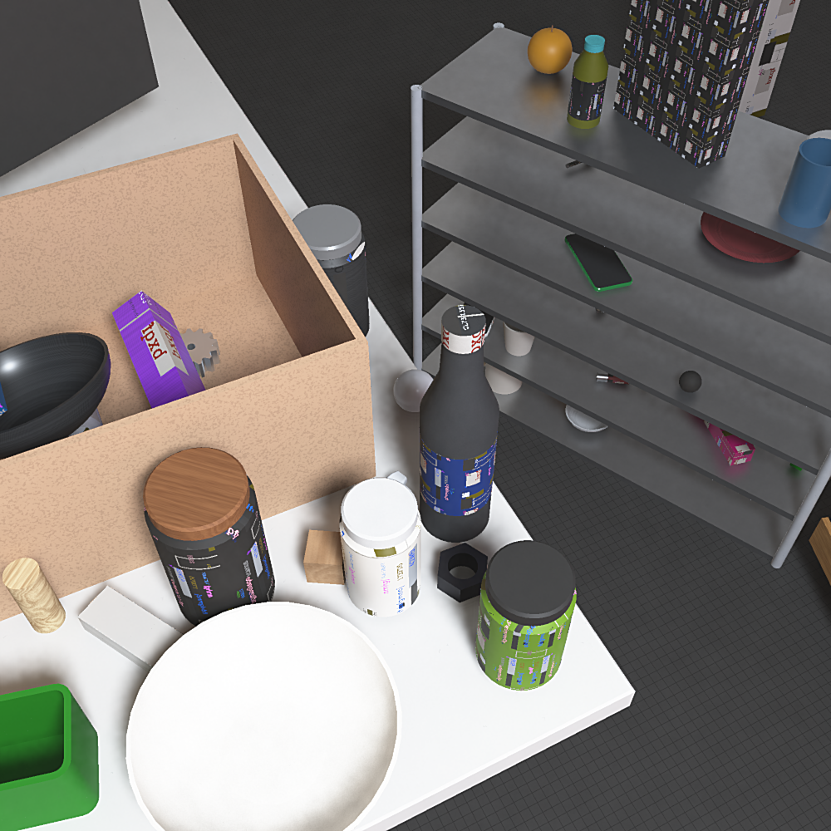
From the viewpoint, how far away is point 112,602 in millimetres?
756

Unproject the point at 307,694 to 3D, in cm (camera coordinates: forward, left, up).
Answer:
(72.4, 8.1, -20.8)

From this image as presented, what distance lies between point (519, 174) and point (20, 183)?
0.882 metres

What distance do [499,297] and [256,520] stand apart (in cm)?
129.1

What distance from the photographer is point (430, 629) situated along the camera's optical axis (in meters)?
0.763

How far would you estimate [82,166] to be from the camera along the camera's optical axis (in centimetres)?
115.3

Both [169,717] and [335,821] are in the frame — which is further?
[169,717]

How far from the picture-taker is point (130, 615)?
74.8cm

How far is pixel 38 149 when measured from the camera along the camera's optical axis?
102.7cm

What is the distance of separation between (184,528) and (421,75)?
101.72 inches

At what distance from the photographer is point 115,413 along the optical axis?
0.903 m

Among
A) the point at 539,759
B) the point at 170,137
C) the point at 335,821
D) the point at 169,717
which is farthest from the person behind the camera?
the point at 539,759

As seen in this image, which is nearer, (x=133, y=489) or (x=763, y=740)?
(x=133, y=489)

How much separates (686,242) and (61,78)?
100.6 centimetres

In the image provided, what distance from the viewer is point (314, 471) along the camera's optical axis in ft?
2.669

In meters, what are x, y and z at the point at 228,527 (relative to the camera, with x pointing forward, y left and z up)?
(0.665, 0.128, -0.077)

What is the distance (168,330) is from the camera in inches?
35.49
